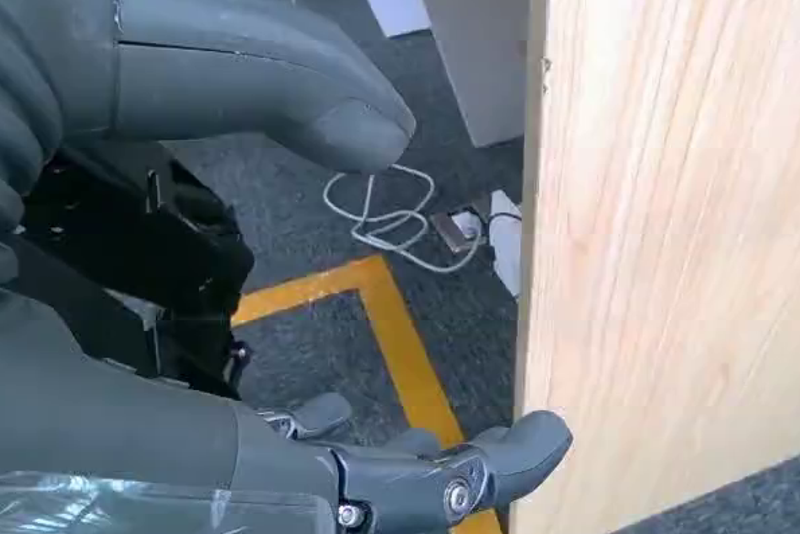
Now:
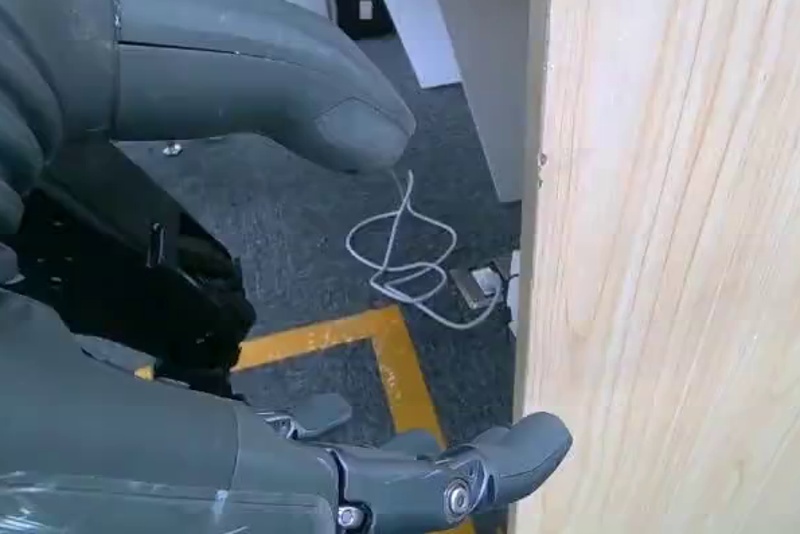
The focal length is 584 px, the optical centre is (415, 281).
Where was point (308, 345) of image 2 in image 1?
[296, 298]
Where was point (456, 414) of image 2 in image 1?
[447, 354]
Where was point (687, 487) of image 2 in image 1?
[678, 392]
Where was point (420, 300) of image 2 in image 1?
[402, 247]
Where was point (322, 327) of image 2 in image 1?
[308, 280]
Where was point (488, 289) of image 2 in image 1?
[469, 233]
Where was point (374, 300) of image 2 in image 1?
[357, 251]
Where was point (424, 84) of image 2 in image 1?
[389, 32]
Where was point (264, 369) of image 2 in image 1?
[254, 325]
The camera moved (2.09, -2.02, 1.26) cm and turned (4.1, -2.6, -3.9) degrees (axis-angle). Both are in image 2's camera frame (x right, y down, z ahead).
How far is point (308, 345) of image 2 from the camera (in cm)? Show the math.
In image 1: (296, 298)
Lens distortion: small
With the camera's turn undone = (296, 298) rotated by (-4.1, 2.6, 3.9) degrees = (321, 332)
Shift in x = 321 - 308 = 13 px
Pixels from centre = 321 - 415 = -94 px
Depth = (focal length · move right - pixels from centre · move ahead) / shift = (584 · 2.09 - (-94) · 1.26) / 13 = (1220.56 - (-118.44)) / 13 = 1339 / 13 = 103.0 cm
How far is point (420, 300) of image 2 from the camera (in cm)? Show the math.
In image 1: (402, 247)
Lens distortion: small
With the camera's turn undone = (402, 247) rotated by (-4.1, 2.6, 3.9) degrees = (429, 289)
Shift in y = 289 - 300 = -11 px
Pixels from centre = 289 - 281 = 8 px
Depth = (focal length · move down - pixels from centre · move ahead) / shift = (584 · (-2.02) - 8 · 1.26) / (-11) = (-1179.68 - 10.08) / (-11) = -1189.76 / (-11) = 108.2 cm
